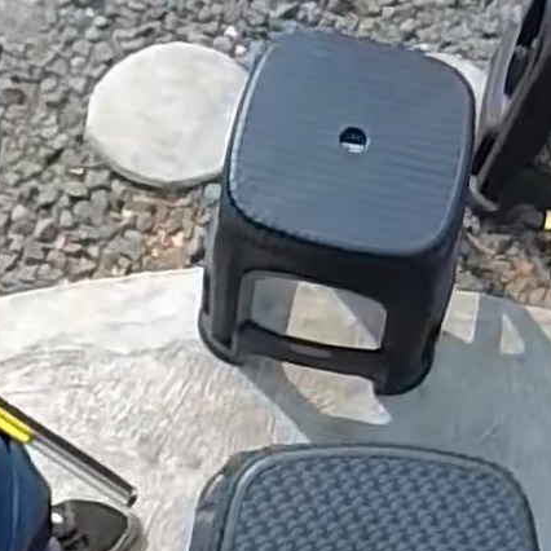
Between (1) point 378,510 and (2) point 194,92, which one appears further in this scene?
(2) point 194,92

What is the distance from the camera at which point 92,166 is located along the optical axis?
157.4 centimetres

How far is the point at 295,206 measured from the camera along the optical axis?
1004 mm

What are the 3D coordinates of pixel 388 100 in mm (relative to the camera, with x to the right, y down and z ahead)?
(134, -207, 1042)

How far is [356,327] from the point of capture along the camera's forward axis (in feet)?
4.603

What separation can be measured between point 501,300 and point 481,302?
0.034 meters

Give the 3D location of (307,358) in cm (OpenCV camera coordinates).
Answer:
(4.8, 12.3, 130.7)

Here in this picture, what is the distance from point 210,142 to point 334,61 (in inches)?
20.84

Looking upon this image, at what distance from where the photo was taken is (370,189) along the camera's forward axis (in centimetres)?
101.4

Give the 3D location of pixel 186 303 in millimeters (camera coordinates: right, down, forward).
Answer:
(-142, 45, 1452)

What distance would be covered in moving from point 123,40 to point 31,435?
1.128 metres

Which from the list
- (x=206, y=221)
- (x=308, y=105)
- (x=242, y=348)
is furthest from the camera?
(x=206, y=221)

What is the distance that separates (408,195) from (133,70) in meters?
0.784

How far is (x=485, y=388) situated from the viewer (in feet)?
4.627

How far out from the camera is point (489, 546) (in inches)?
28.68

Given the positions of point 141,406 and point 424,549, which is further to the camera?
point 141,406

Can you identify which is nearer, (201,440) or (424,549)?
(424,549)

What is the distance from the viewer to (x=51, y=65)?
165.6 cm

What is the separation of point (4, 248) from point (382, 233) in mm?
774

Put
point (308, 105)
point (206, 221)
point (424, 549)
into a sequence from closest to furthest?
point (424, 549)
point (308, 105)
point (206, 221)

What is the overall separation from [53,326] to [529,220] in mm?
811

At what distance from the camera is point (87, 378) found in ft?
4.697

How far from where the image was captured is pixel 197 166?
1.541m
